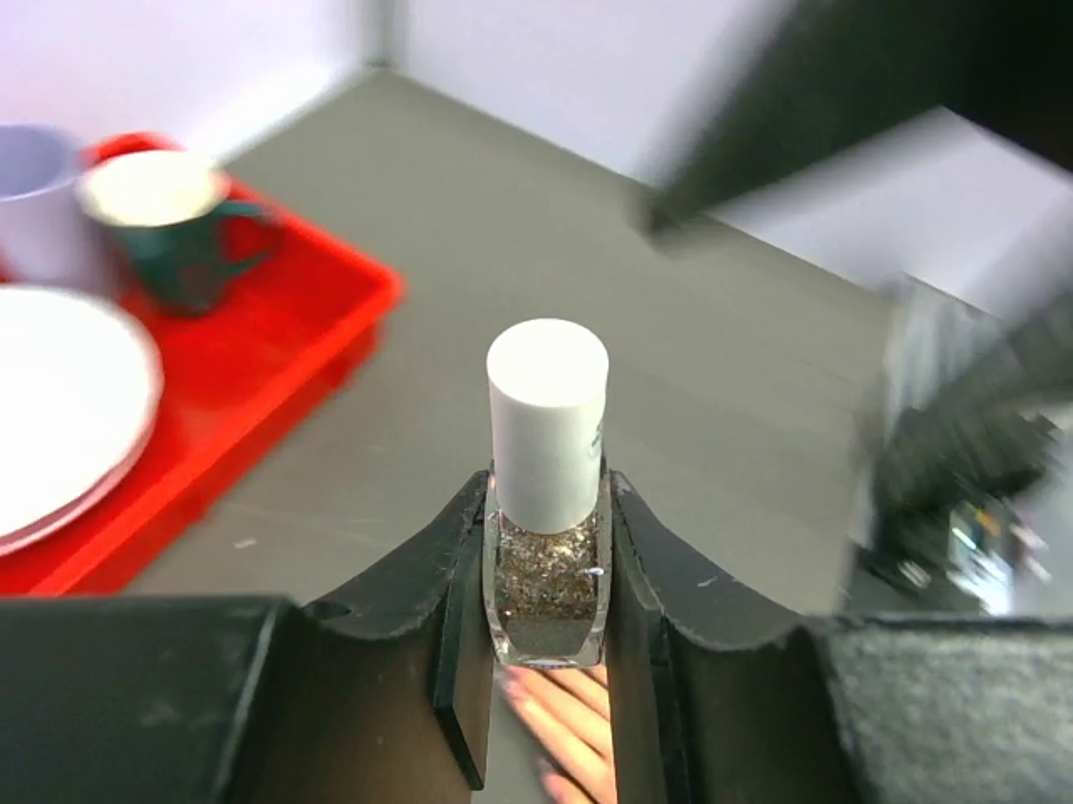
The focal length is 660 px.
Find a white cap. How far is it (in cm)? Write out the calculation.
Position in the image: (545, 364)
Edge pixels: (492, 426), (601, 426)
Apparent size = 601 − 492 = 109 px
True size ≈ 1.4 cm
Depth = focal length × true size ÷ apparent size = 660 × 1.4 ÷ 109 = 8.5 cm
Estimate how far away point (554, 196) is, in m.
0.740
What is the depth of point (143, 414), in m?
0.442
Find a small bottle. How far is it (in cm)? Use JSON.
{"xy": [545, 568], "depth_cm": 9.7}
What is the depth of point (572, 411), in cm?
7.8
